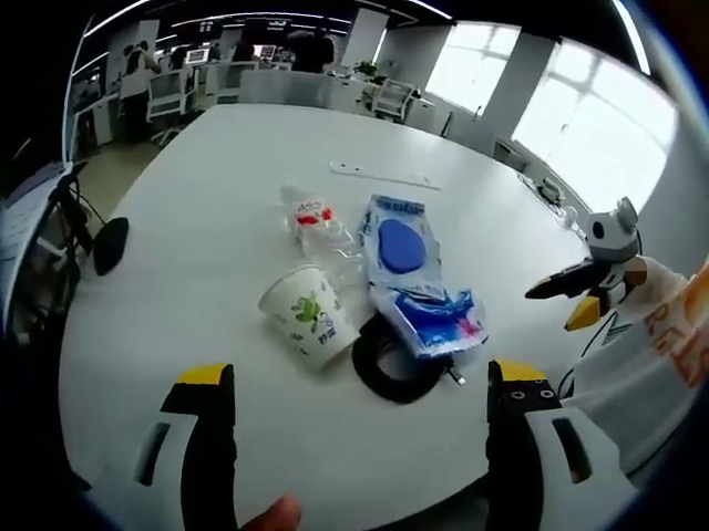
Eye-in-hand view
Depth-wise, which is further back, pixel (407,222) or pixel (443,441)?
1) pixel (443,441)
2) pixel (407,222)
2
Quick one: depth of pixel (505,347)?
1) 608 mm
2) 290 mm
2
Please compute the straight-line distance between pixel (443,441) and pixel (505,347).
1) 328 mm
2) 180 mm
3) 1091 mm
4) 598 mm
2
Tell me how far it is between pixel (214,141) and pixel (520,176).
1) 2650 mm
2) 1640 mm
2
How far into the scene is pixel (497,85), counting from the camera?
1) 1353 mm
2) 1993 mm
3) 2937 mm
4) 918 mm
2
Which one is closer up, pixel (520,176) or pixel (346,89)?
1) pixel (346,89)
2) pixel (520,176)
2
